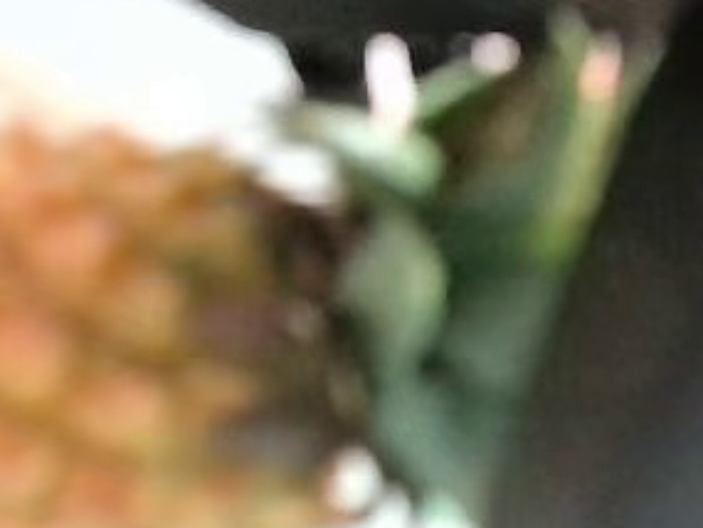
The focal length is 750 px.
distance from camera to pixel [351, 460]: 11.4 cm
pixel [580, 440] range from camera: 6.4 cm
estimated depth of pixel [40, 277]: 11.7 cm
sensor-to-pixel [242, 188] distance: 11.9 cm
